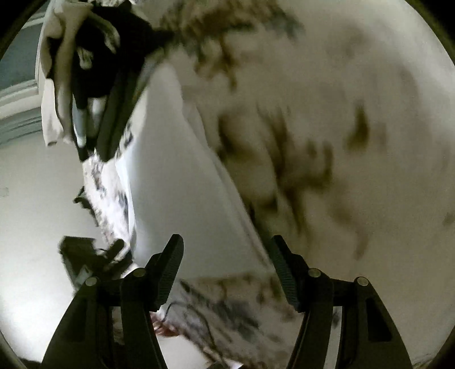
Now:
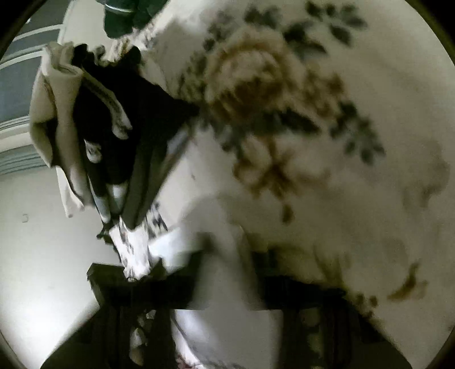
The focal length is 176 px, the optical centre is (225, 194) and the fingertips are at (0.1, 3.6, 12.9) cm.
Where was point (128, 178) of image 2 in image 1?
[108, 94]
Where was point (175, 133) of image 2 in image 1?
[152, 52]
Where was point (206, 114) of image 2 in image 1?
[178, 36]
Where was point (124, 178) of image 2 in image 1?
[105, 92]
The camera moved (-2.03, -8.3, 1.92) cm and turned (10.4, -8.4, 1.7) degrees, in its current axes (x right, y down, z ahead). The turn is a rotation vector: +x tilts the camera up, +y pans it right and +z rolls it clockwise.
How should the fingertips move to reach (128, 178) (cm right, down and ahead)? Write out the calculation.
Same point in image 1: (108, 94)
Lens distortion: too large to triangulate
Estimated depth ≈ 21.9 cm
Right of the camera ≈ -13.6 cm
Down from the camera ≈ -2.2 cm
From the fingertips = (right, down, depth) - fingertips = (-13.6, -2.2, 21.9) - (0.1, 3.6, 12.9) = (-13.7, -5.8, 9.0) cm
Between the fingers? no
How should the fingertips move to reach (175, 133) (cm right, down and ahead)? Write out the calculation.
Same point in image 1: (152, 52)
Lens distortion: too large to triangulate
Estimated depth ≈ 19.9 cm
Right of the camera ≈ -6.1 cm
Down from the camera ≈ -7.4 cm
From the fingertips = (right, down, depth) - fingertips = (-6.1, -7.4, 19.9) - (0.1, 3.6, 12.9) = (-6.2, -11.0, 7.0) cm
Between the fingers? no
